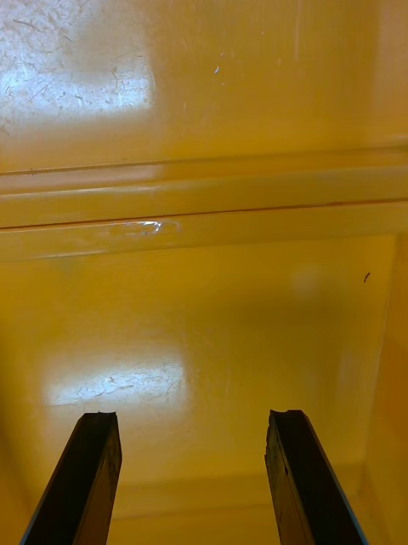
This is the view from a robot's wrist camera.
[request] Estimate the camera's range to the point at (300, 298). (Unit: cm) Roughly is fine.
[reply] 24 cm.
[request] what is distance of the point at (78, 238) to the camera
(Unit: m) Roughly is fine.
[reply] 0.15 m.
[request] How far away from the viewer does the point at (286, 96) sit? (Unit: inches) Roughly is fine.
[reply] 8 in.
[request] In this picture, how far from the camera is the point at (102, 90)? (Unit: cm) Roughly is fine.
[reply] 19 cm.
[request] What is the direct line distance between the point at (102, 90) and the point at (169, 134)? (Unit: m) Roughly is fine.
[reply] 0.04 m.
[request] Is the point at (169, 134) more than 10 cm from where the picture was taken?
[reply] Yep.
